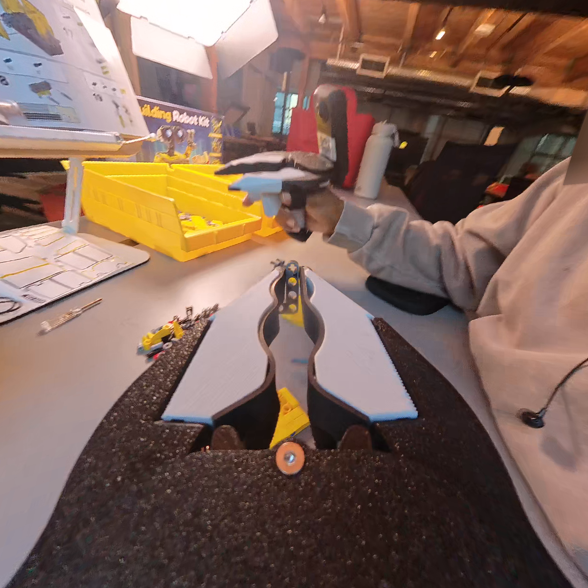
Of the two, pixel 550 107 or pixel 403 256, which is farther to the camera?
pixel 550 107

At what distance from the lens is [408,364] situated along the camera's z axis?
0.254 feet

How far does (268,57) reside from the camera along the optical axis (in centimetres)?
454.9

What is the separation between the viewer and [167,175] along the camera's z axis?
0.623 metres

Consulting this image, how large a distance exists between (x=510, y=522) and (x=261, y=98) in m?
6.071

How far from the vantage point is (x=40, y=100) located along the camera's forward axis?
0.874 ft

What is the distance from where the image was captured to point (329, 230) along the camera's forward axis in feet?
1.329

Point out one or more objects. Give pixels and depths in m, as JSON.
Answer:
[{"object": "smooth grey table", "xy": [76, 371], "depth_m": 0.226}]

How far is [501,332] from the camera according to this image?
0.295 meters

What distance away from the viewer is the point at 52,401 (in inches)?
7.87

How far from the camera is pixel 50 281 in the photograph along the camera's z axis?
312 millimetres

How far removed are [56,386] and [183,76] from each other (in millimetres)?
722

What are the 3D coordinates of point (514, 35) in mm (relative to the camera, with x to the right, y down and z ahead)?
(3643, -4272, 4193)

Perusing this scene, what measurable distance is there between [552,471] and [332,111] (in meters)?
0.405

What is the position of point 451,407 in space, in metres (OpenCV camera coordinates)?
(0.041, 0.029, 0.065)

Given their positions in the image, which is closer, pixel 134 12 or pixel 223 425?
pixel 223 425

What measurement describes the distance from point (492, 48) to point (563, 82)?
4.511 ft

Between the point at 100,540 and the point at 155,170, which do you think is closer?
the point at 100,540
